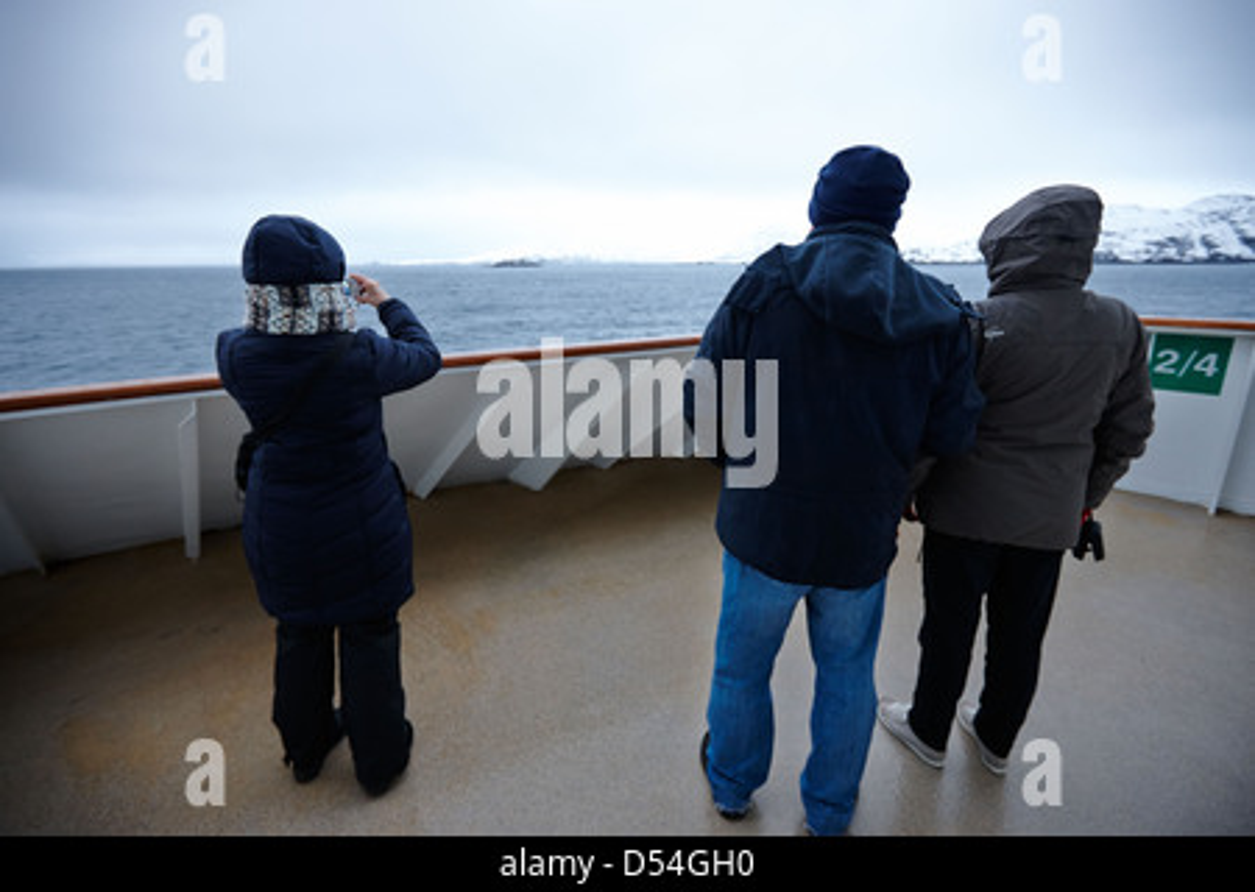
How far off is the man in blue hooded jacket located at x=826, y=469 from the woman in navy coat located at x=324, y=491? About 1.37 metres
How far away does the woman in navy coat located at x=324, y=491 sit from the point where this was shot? About 1.92 metres
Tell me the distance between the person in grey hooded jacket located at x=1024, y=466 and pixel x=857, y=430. About 0.70 metres
